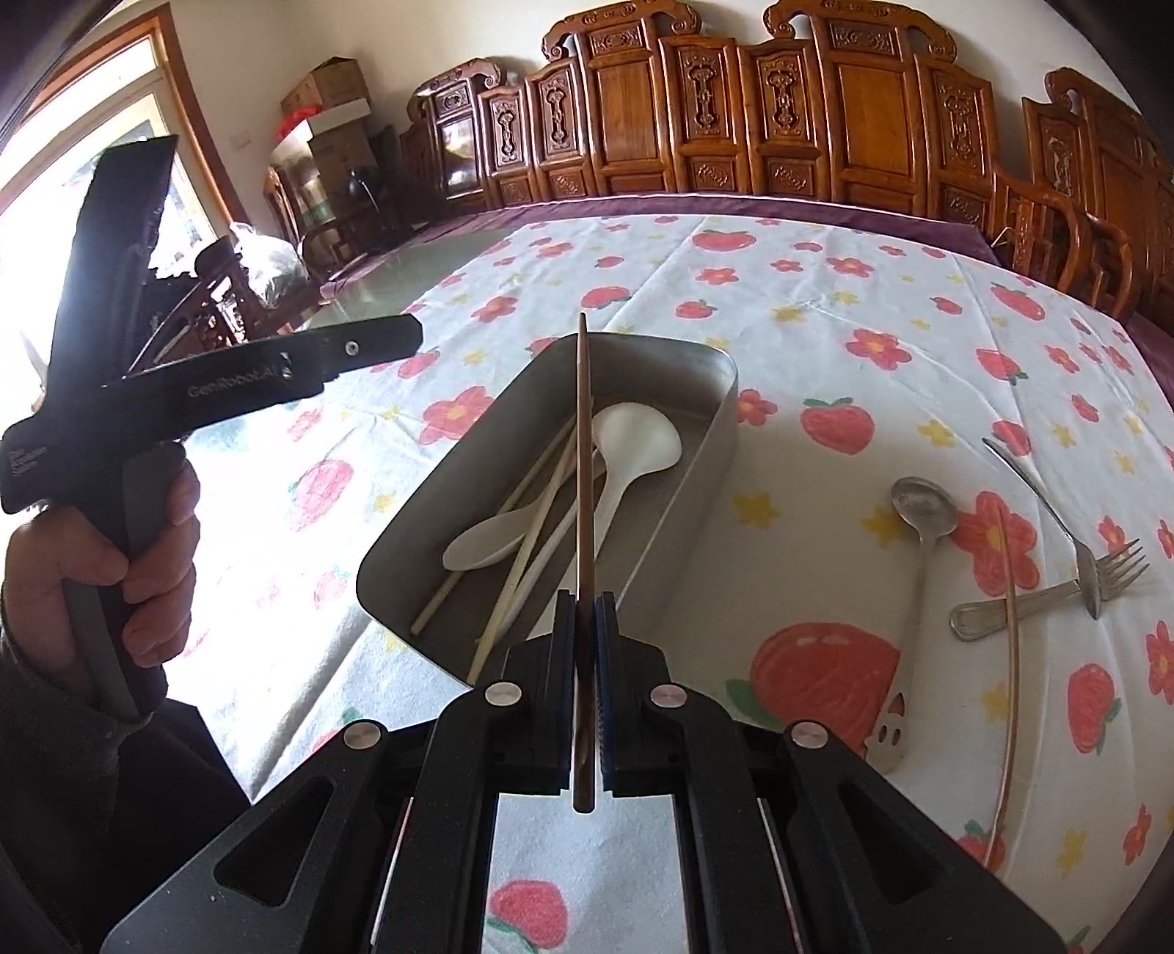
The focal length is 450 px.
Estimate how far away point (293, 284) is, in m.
1.40
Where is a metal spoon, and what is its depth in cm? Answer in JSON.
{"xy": [923, 505], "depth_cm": 19.9}
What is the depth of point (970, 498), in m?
0.19
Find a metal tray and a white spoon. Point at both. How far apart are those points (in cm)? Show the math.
Metal tray: at (690, 382), depth ≈ 26.1 cm
White spoon: at (495, 538), depth ≈ 23.4 cm
Offset in the image plane ≈ 14.3 cm
Depth offset = 26.1 − 23.4 = 2.7 cm
Distance = √(offset in the image plane² + depth offset²) = √(14.3² + 2.7²) = 14.6 cm
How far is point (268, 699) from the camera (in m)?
0.21
